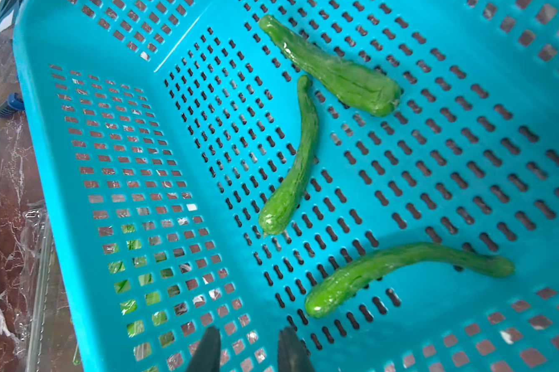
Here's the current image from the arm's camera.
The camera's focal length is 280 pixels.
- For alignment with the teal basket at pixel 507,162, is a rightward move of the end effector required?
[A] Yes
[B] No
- [A] Yes
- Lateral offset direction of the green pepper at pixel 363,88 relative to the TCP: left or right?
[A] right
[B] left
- [A] right
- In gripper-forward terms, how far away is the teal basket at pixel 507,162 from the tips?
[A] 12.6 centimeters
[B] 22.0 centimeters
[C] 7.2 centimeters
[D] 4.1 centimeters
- [C] 7.2 centimeters
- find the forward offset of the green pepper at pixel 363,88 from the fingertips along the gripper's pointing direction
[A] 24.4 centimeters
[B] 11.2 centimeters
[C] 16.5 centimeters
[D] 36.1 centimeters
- [B] 11.2 centimeters
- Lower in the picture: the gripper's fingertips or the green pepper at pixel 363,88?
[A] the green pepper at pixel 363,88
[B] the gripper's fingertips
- [B] the gripper's fingertips
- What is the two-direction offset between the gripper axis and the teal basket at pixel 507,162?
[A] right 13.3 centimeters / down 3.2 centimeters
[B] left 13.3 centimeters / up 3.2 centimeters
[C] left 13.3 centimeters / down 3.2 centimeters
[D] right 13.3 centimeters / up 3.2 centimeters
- [D] right 13.3 centimeters / up 3.2 centimeters
